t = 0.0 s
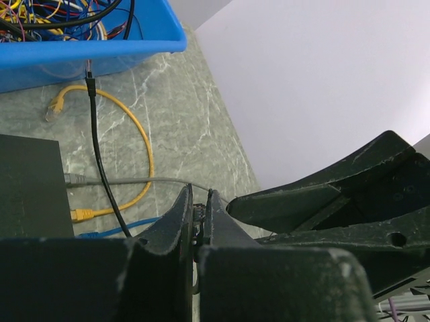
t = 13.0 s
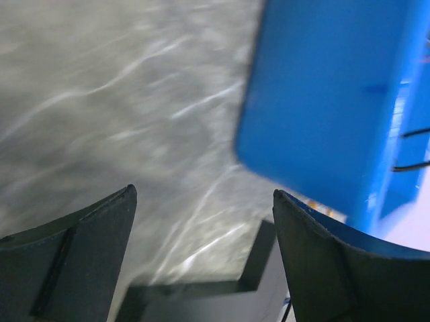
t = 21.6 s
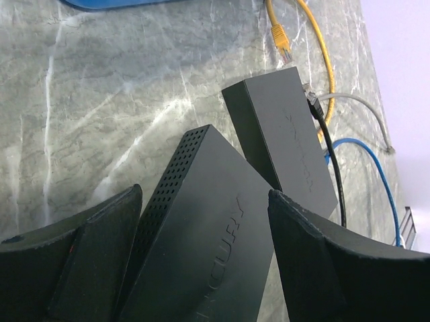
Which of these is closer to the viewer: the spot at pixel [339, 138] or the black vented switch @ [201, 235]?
the black vented switch @ [201, 235]

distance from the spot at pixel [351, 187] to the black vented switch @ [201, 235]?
33.4cm

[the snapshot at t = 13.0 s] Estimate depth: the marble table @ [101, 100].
14.7cm

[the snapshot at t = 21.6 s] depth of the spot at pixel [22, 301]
6.2cm

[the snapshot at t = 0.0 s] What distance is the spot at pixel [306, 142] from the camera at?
75.9cm

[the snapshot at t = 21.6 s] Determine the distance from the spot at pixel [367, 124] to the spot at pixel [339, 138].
17.1cm

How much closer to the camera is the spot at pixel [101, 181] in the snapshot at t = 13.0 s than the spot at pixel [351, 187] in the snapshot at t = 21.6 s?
24.5cm

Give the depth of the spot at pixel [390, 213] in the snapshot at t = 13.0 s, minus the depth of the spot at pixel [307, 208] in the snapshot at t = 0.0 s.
14.2cm

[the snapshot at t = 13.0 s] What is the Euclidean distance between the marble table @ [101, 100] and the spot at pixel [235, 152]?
13.3cm

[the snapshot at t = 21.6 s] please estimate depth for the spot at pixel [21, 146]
11.8cm

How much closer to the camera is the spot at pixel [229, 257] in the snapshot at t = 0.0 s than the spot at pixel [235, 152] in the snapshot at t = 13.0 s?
21.4cm

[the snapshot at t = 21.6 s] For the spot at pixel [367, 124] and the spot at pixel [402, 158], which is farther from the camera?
the spot at pixel [402, 158]

